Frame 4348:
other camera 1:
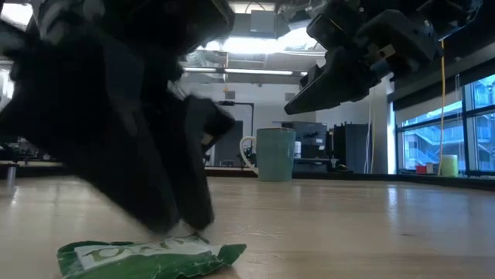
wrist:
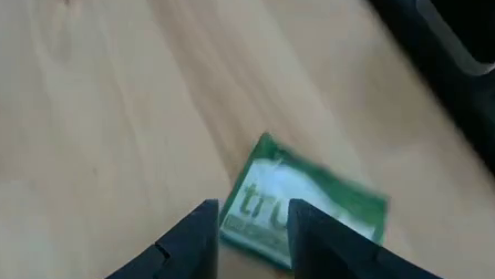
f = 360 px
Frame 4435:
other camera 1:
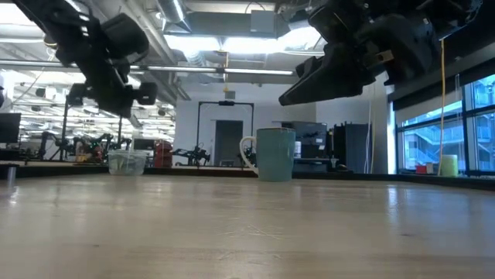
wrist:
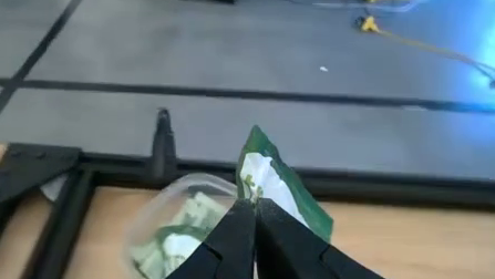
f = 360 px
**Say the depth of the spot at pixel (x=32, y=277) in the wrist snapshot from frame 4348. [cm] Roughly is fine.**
Depth: 9 cm.

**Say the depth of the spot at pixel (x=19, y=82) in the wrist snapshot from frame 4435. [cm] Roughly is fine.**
About 162 cm.

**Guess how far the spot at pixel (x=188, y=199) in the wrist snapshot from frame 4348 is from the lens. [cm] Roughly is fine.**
It's roughly 11 cm from the lens.

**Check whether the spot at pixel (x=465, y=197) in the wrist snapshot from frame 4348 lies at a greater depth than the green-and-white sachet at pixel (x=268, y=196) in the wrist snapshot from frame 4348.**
Yes.

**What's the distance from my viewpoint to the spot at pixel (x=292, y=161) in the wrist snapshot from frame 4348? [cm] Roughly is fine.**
13 cm from the camera.

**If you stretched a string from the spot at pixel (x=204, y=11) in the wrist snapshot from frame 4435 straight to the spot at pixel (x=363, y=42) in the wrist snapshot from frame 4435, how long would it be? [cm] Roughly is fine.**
It's about 102 cm.

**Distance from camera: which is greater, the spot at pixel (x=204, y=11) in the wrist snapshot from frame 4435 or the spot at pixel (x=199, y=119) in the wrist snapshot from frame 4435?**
The farther one is the spot at pixel (x=204, y=11) in the wrist snapshot from frame 4435.

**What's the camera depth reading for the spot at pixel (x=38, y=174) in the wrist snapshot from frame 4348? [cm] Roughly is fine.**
I'd say 11 cm.

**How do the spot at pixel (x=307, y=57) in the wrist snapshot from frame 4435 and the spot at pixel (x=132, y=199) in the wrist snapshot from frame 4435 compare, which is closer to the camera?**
The nearer one is the spot at pixel (x=132, y=199) in the wrist snapshot from frame 4435.

